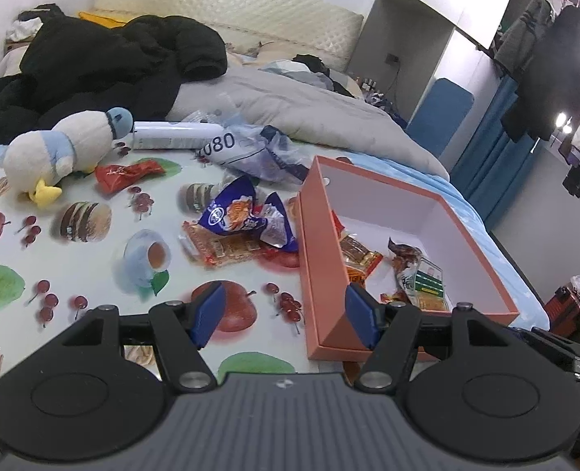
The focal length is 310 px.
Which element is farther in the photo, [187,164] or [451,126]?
[451,126]

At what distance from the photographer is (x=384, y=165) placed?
36.06 inches

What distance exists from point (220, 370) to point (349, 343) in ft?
0.492

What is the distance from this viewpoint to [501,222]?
2061 millimetres

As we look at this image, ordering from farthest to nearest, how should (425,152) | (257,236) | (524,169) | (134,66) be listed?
(524,169) → (425,152) → (134,66) → (257,236)

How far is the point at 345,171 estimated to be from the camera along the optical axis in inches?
22.19

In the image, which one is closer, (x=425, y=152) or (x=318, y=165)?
(x=318, y=165)

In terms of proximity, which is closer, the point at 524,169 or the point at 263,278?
the point at 263,278

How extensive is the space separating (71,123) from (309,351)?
1.653 feet

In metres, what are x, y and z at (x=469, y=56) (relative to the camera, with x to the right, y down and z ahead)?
(1.260, -1.222, 1.587)

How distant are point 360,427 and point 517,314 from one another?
45.2cm

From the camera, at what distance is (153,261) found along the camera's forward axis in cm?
39.1

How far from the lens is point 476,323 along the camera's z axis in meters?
0.082

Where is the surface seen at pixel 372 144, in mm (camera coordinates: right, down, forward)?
(265, -289, 924)

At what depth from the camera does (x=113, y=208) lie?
43.4 cm

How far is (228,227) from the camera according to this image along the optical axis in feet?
1.441

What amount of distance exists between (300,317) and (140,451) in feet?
1.231

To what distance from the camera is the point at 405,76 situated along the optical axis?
1890 mm

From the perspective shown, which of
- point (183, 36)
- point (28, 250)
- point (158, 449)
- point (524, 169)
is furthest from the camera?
point (524, 169)

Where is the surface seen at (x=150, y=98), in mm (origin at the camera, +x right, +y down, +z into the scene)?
(-336, -326, 629)

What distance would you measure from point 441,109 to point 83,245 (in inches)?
77.45

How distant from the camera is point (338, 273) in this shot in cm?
33.3

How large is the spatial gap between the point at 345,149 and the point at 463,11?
5.098 ft
